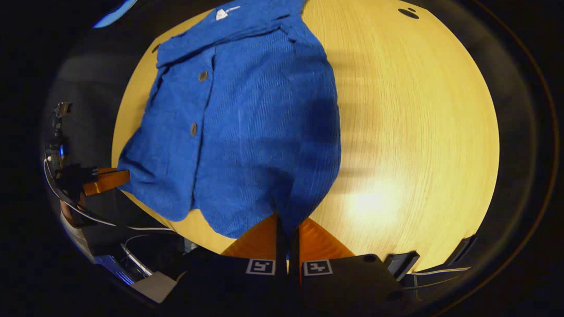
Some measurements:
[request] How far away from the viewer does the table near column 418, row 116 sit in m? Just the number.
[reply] 0.158
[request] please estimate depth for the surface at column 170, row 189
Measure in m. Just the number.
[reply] 0.257
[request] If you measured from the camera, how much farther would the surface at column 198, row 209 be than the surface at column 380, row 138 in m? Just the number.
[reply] 0.076
